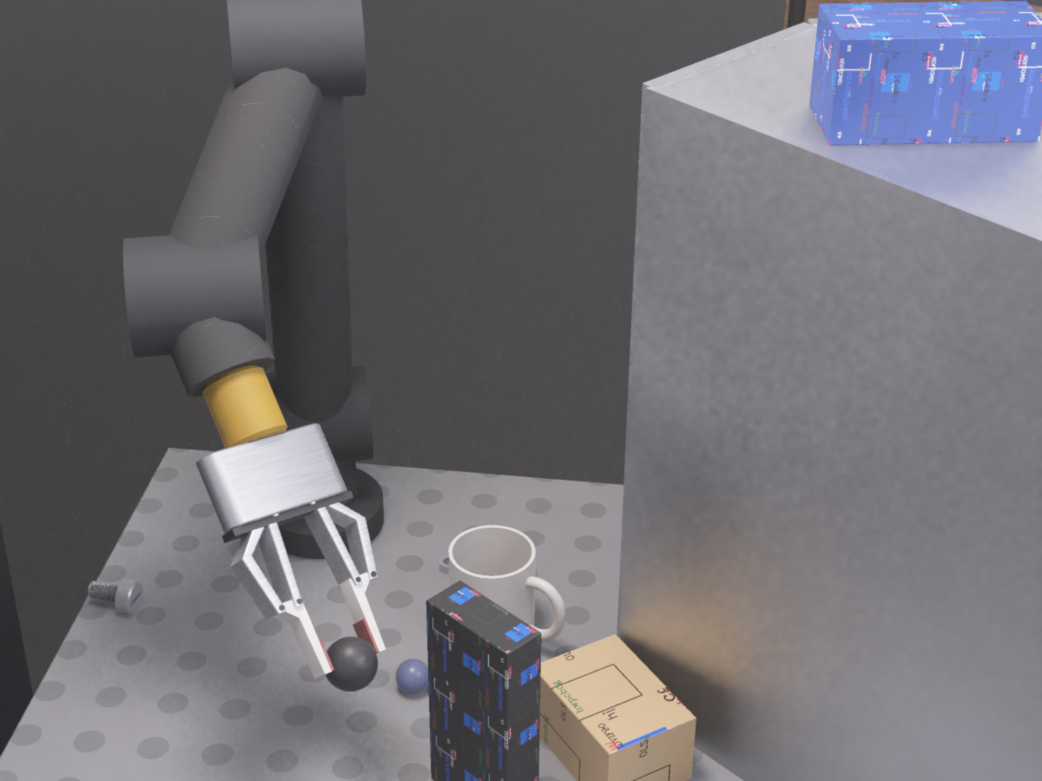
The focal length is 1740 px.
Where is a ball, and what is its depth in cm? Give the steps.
Pixel: (352, 664)
Opposite edges: (351, 637), (351, 691)
Apparent span = 691 − 637 = 54 px
Physical span ≈ 3.8 cm
Depth = focal length × physical span / apparent span = 1740 × 3.8 / 54 = 122.4 cm
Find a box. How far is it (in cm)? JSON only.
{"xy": [927, 73], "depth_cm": 109.7}
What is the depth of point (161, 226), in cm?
391.2
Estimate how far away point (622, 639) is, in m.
1.46
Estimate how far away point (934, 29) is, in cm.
109.6
